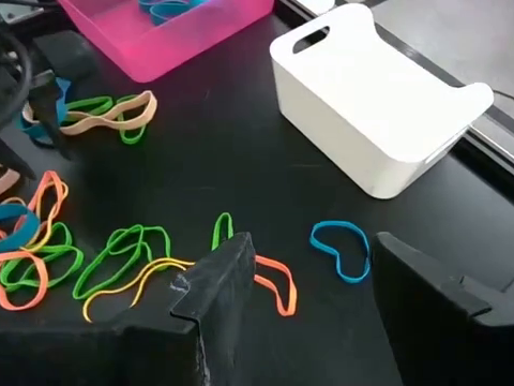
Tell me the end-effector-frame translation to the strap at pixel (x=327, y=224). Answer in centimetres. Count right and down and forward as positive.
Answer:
(+3.1, +9.4, +20.9)
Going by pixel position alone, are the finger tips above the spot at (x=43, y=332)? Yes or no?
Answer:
Yes
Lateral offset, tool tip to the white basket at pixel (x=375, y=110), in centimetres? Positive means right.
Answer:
+9.4
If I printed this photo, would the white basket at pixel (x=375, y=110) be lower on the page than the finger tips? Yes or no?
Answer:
No
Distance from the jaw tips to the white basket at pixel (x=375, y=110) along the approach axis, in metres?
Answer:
0.314
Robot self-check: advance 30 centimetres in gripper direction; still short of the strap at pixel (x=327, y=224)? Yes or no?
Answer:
No
